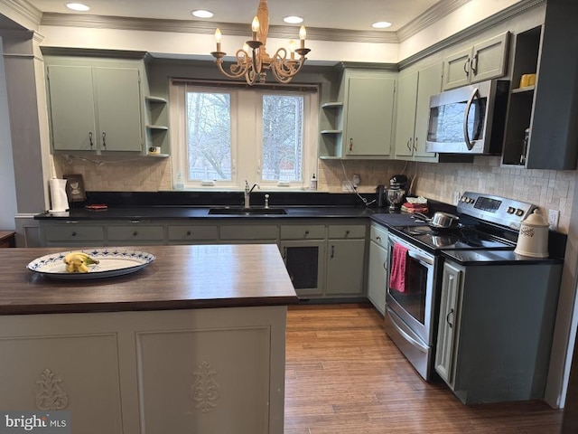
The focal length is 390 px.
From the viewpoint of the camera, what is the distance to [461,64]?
9.04 feet

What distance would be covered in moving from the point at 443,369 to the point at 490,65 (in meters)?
1.91

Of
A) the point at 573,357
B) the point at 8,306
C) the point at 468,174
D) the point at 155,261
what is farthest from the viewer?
the point at 468,174

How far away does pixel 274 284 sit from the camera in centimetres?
171

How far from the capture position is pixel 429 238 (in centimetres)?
273

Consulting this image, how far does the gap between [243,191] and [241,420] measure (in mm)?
2712

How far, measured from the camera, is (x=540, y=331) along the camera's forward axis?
2320 millimetres

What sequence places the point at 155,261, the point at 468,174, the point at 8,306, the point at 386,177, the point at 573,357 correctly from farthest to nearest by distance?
1. the point at 386,177
2. the point at 468,174
3. the point at 155,261
4. the point at 8,306
5. the point at 573,357

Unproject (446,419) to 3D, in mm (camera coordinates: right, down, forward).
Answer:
(909, 1169, 2250)

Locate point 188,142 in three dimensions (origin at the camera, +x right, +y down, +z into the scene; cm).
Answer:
(-106, -78, 410)

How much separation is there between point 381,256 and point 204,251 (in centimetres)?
179

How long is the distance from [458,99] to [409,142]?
3.05 ft

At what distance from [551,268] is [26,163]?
160 inches

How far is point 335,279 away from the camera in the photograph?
3785 millimetres

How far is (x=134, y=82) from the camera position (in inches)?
140

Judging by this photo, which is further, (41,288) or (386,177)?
(386,177)

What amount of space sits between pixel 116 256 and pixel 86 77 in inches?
90.5

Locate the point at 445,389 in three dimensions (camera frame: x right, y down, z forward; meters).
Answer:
(1.02, 1.12, 2.54)

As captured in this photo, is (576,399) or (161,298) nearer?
(576,399)

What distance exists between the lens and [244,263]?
6.58 feet

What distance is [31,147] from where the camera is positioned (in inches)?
134

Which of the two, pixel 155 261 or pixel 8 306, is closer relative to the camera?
pixel 8 306

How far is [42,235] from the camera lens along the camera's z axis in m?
3.43
